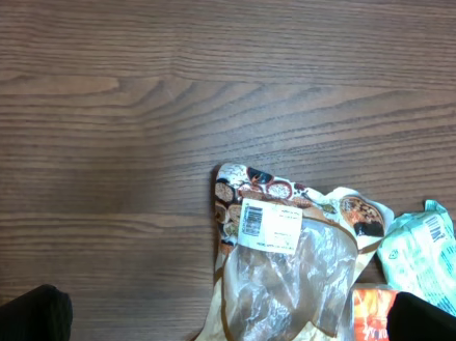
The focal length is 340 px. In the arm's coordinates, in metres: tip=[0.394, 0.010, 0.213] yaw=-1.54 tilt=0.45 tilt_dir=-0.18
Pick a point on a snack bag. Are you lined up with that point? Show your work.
Snack bag: pixel (427, 265)
Where the gripper would land: (202, 220)
Gap right in the picture ≈ 0.209 m
Gap up in the picture ≈ -0.041 m
Picture right, in the arm's axes = (cos(yaw), sin(yaw)) = (cos(-1.54), sin(-1.54)) = (0.031, -1.000)
Picture up, in the arm's axes = (-sin(yaw), cos(yaw)) = (1.000, 0.031)
Move = gap right * picture right + gap up * picture up = 0.209 * (0.031, -1.000) + (-0.041) * (1.000, 0.031) = (-0.035, -0.210) m
Goal = tip + move = (0.394, 0.010) + (-0.035, -0.210) = (0.359, -0.200) m
Distance to move = sqrt((-0.035)^2 + (-0.210)^2) = 0.213 m
Lined up (within 0.02 m)? 0.213 >= 0.02, so no
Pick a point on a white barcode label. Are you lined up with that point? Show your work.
White barcode label: pixel (270, 221)
Where the gripper would land: (202, 220)
Gap right in the picture ≈ 0.052 m
Gap up in the picture ≈ 0.004 m
Picture right, in the arm's axes = (cos(yaw), sin(yaw)) = (cos(-1.54), sin(-1.54)) = (0.031, -1.000)
Picture up, in the arm's axes = (-sin(yaw), cos(yaw)) = (1.000, 0.031)
Move = gap right * picture right + gap up * picture up = 0.052 * (0.031, -1.000) + 0.004 * (1.000, 0.031) = (0.006, -0.052) m
Goal = tip + move = (0.394, 0.010) + (0.006, -0.052) = (0.400, -0.042) m
Distance to move = sqrt(0.006^2 + (-0.052)^2) = 0.052 m
Lined up (within 0.02 m)? 0.052 >= 0.02, so no
